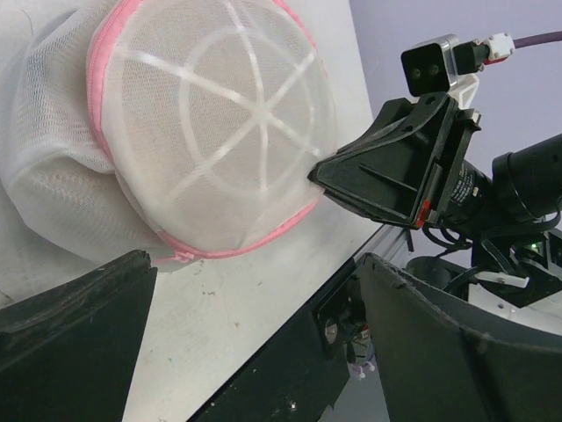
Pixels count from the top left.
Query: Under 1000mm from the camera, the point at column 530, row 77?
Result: Yes
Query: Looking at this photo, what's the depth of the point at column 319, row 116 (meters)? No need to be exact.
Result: About 0.24m
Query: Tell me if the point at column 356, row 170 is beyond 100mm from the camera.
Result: Yes
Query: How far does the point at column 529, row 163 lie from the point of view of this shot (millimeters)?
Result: About 299mm
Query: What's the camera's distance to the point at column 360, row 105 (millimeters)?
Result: About 650mm
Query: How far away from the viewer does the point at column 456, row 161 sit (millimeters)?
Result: About 280mm
